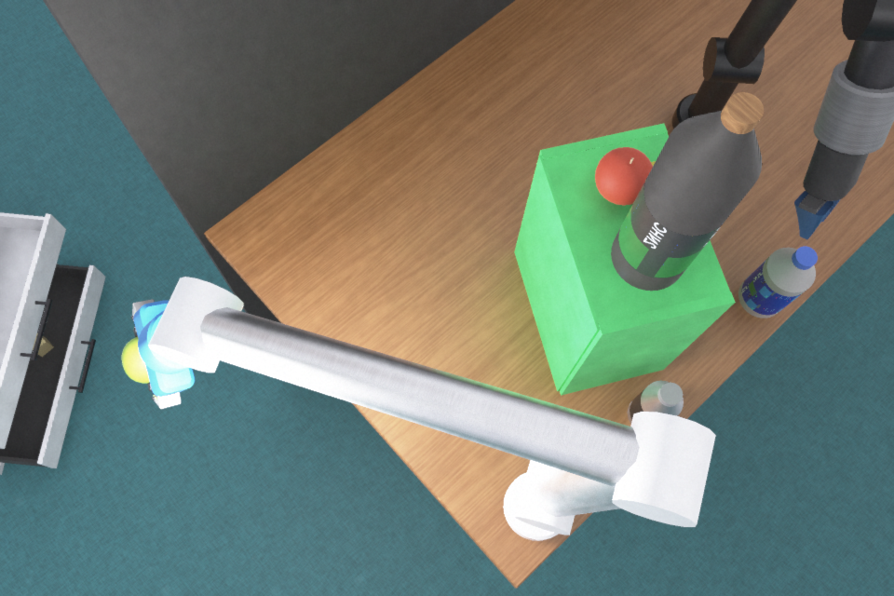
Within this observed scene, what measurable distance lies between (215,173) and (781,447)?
1.637 metres

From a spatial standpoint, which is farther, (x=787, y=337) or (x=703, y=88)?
(x=787, y=337)

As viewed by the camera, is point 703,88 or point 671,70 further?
point 671,70

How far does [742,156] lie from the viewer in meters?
0.695

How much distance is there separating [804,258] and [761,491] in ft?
3.803

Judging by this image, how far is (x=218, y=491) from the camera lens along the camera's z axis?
2.051m

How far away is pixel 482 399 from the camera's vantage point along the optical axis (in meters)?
0.719

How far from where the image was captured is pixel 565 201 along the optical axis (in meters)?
0.978

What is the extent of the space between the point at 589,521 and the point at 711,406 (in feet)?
1.489

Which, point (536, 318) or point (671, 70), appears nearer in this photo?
point (536, 318)

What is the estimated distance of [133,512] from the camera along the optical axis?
79.87 inches

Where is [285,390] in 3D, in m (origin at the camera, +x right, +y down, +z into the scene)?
(-0.427, 0.245, 2.143)

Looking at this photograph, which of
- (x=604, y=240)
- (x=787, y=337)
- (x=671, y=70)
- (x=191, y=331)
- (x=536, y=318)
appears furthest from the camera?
(x=787, y=337)

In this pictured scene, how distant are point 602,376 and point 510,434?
477 millimetres

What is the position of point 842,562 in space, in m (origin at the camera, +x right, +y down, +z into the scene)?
(0.987, 0.662, 2.026)

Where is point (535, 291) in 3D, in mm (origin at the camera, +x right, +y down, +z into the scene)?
(131, -9, 1195)

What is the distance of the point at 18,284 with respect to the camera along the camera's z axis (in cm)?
187.3

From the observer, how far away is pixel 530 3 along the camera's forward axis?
4.753ft

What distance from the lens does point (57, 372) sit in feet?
6.969

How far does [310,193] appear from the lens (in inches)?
51.59

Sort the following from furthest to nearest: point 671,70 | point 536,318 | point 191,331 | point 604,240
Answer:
point 671,70 → point 536,318 → point 604,240 → point 191,331

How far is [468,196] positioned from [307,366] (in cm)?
61.4

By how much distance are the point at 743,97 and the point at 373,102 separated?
80.1cm
